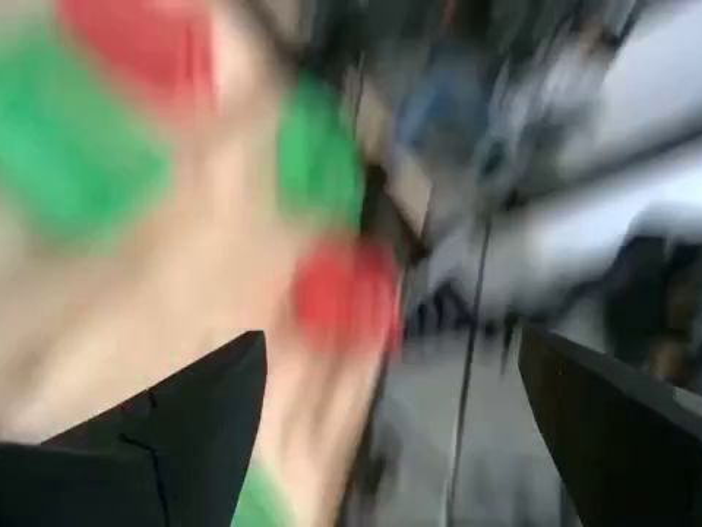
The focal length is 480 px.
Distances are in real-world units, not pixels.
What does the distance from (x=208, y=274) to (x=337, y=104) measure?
1.382ft

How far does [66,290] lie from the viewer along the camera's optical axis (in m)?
0.365

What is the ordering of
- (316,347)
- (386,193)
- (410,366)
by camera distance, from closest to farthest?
1. (316,347)
2. (410,366)
3. (386,193)

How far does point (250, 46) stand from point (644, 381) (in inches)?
27.22

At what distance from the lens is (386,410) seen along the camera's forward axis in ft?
2.091

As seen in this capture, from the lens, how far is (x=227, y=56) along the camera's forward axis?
0.611m

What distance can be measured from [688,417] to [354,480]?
0.535 metres

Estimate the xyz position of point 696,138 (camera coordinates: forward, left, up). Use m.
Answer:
(0.663, -0.487, 0.176)

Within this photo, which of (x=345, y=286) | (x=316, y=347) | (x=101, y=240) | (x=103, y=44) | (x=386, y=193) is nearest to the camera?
(x=101, y=240)

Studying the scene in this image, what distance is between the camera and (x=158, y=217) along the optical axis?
45.3 centimetres

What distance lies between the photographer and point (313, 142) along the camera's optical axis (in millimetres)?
699

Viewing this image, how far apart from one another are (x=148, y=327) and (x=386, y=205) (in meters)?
0.471

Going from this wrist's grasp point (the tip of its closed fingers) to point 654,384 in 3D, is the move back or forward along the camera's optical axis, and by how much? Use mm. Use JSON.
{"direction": "back", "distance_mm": 33}

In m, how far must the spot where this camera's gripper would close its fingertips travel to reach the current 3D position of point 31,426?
0.322

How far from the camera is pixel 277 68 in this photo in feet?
2.281

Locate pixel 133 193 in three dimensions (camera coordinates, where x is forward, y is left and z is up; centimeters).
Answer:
(43.8, 20.2, 6.4)

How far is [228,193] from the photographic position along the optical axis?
1.755 ft

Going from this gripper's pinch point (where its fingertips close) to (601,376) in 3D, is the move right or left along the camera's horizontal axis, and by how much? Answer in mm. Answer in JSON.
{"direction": "right", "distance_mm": 32}

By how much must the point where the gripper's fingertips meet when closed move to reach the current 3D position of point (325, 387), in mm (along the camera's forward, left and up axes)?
(450, 40, -126)

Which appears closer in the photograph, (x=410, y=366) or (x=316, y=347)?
(x=316, y=347)

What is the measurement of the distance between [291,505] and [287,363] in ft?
0.468

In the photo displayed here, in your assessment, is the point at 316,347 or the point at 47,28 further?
the point at 316,347

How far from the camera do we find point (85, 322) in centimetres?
36.8

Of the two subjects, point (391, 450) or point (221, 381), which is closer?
point (221, 381)

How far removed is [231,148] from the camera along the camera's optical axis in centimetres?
56.3

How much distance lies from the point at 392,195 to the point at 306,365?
0.376m

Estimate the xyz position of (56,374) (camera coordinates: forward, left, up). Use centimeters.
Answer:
(34.0, 21.4, -8.0)
